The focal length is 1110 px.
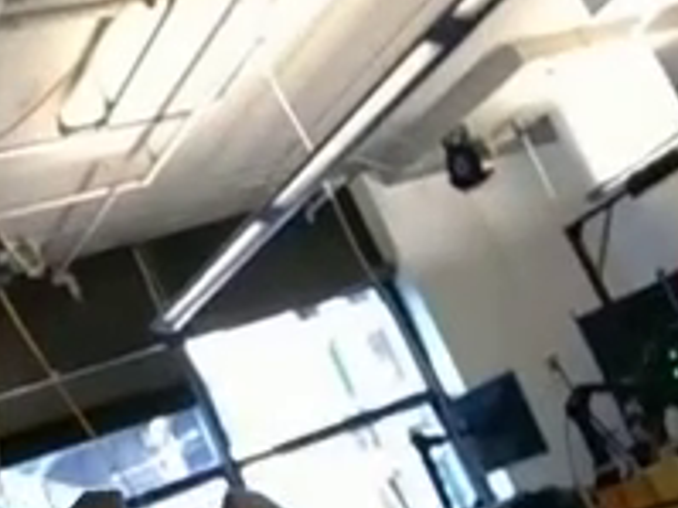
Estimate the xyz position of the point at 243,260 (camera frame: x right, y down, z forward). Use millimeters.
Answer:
(-475, 35, 5410)

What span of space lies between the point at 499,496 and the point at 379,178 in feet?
5.267

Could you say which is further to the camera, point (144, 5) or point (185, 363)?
point (185, 363)

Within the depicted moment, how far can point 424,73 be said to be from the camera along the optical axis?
14.735 ft

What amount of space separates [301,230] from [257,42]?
1.635 metres

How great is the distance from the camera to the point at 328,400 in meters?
5.314

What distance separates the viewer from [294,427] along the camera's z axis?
17.087 ft

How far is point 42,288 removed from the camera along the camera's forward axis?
510.0cm

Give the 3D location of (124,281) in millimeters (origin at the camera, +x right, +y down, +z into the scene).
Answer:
(-1033, 127, 5257)

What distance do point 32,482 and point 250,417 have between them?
1068mm

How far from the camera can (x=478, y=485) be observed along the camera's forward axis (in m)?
5.077

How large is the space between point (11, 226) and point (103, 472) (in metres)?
1.183

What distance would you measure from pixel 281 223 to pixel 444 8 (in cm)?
144.7

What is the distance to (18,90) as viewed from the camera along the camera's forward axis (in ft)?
12.357

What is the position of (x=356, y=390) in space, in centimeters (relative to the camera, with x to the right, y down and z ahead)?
(6.4, 65.4, 537.6)

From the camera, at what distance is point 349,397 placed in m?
5.351

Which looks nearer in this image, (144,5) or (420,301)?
(144,5)

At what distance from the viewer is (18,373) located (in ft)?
16.021

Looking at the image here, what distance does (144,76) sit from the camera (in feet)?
13.323

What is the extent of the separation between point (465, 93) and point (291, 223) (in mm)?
1033
